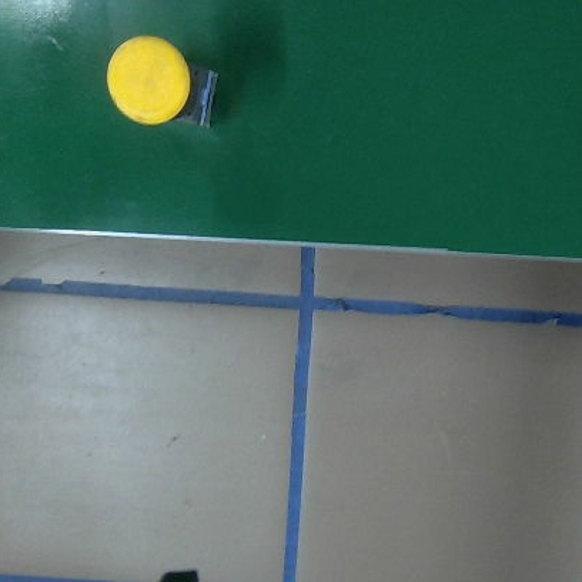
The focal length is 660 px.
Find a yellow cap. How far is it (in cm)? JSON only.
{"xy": [150, 79], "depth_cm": 33.4}
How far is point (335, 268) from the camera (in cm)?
47.3
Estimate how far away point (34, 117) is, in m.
0.383
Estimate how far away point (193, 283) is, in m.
0.476
